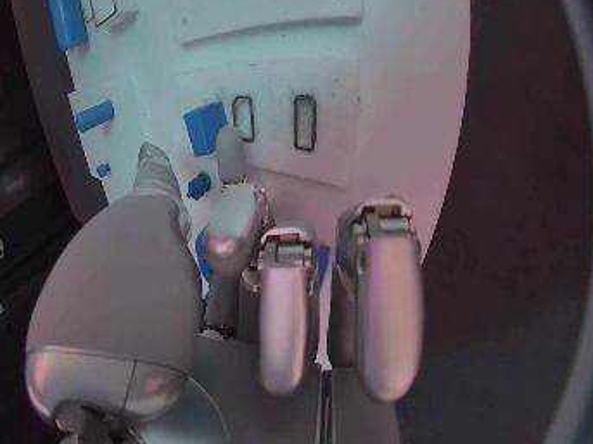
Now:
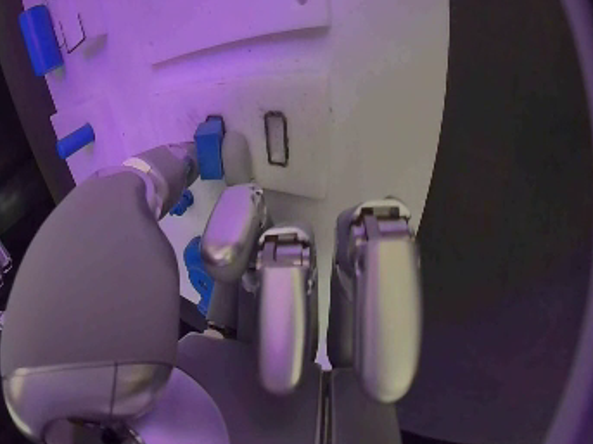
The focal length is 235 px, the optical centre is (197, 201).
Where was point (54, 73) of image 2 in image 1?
[76, 50]
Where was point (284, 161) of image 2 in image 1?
[310, 147]
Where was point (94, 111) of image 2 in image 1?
[115, 89]
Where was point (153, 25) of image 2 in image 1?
[188, 3]
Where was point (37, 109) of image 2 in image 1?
[53, 87]
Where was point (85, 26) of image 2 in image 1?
[117, 0]
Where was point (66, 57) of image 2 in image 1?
[92, 32]
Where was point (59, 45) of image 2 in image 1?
[86, 20]
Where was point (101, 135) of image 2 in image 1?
[120, 114]
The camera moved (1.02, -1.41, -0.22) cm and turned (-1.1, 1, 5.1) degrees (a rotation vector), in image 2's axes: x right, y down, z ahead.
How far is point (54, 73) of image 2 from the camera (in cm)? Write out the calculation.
In image 1: (76, 50)
Lens distortion: too large to triangulate
Depth by eye ≈ 25.4 cm
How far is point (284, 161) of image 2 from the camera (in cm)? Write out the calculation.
In image 1: (310, 147)
Lens distortion: too large to triangulate
Depth by eye ≈ 11.9 cm
